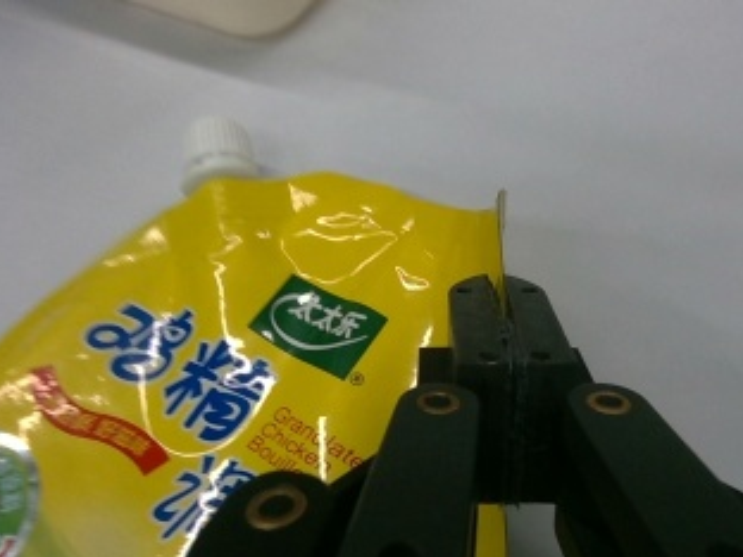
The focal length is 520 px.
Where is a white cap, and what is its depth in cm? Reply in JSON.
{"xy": [217, 144], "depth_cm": 14.8}
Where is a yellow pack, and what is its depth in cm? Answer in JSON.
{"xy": [210, 365], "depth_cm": 12.5}
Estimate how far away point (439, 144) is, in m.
0.166
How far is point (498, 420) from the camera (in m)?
0.079
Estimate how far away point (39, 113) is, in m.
0.186
